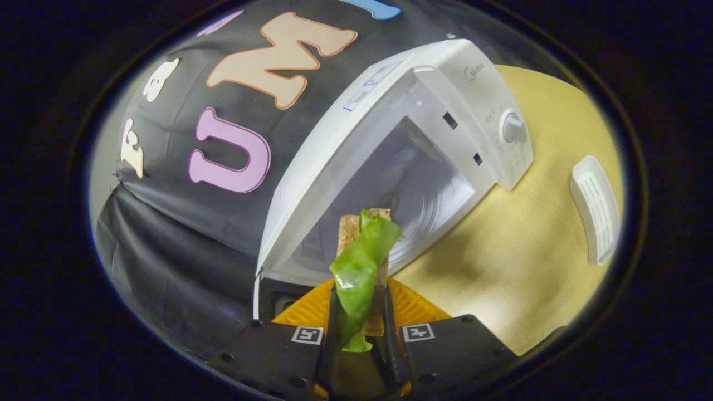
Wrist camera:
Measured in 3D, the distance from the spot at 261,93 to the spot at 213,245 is 27 in.
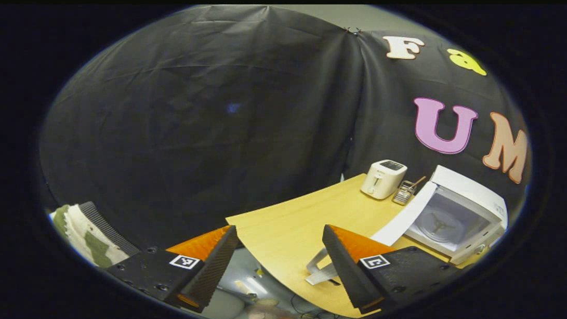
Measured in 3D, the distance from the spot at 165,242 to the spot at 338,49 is 54 in.
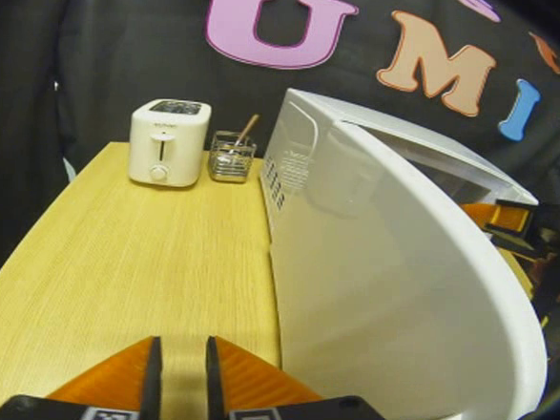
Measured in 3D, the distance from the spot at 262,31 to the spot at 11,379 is 29 in.
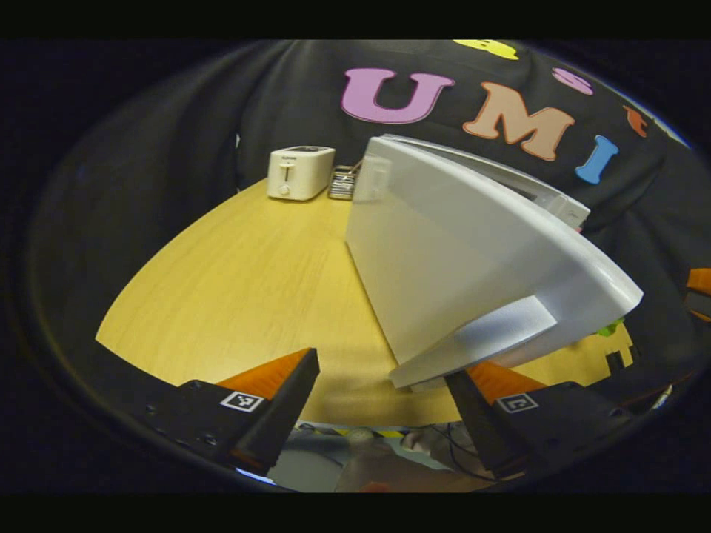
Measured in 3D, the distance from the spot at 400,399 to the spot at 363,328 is 5 in.
